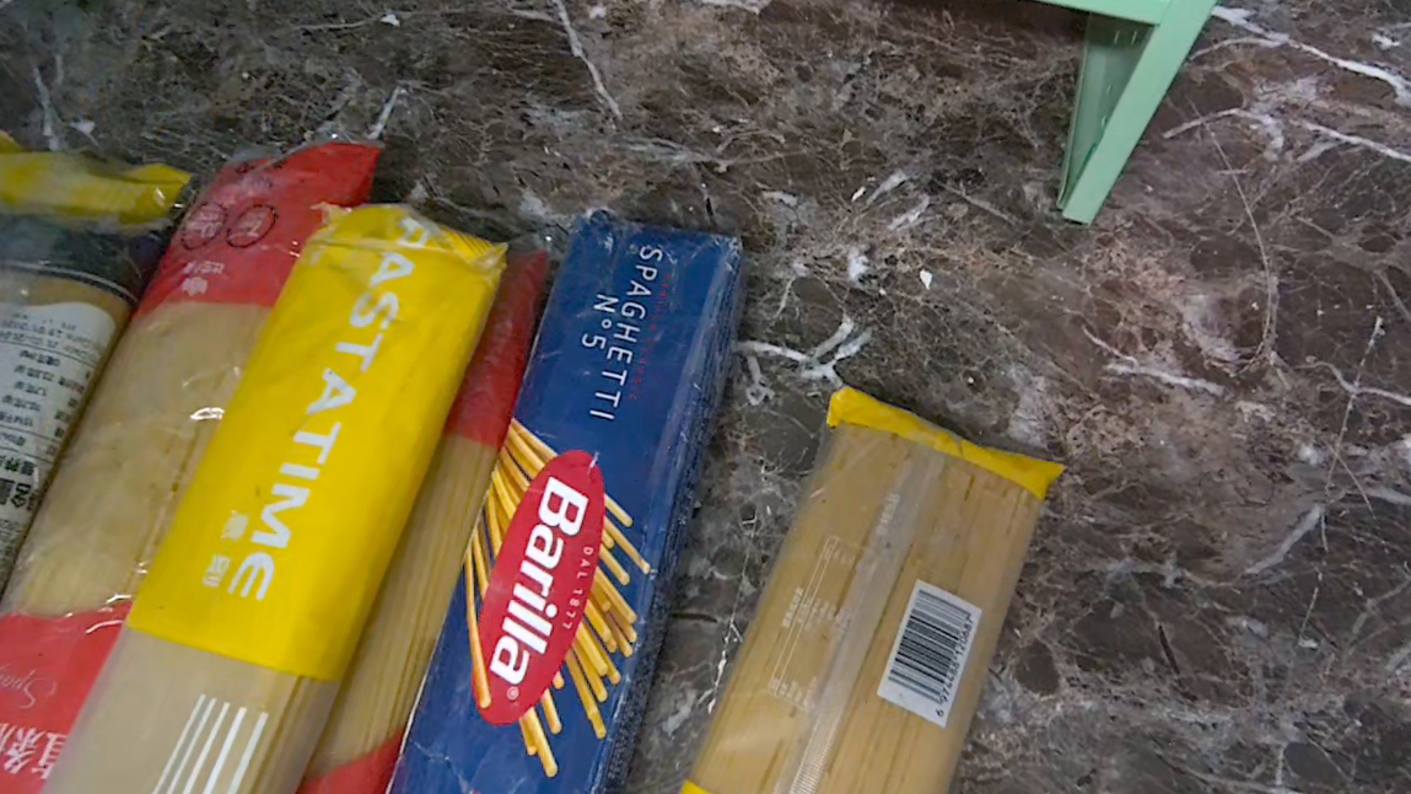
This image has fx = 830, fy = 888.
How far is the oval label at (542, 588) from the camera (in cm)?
27.1
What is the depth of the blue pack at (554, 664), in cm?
26.5
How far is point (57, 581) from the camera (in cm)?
27.2
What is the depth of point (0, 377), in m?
0.277
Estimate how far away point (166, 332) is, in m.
0.307
